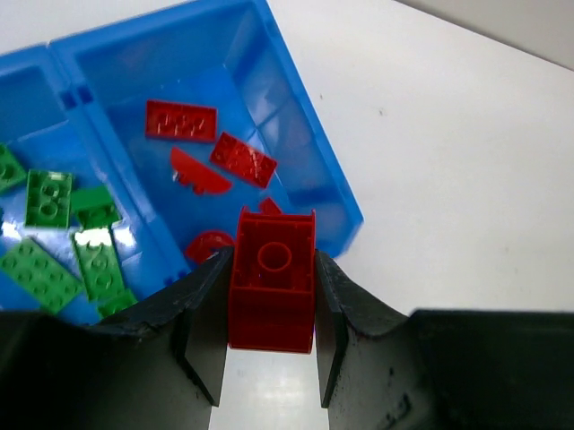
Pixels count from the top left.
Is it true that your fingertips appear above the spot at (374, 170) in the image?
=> No.
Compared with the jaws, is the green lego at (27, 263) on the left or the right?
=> Left.
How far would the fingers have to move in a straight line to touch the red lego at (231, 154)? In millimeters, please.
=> 217 mm.
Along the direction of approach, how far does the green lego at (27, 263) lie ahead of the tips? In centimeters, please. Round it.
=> 7 cm.
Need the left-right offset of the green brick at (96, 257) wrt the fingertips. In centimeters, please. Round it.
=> Left 16 cm.
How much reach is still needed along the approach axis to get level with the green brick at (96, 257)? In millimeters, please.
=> 87 mm.
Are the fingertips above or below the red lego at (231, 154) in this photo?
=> Below.
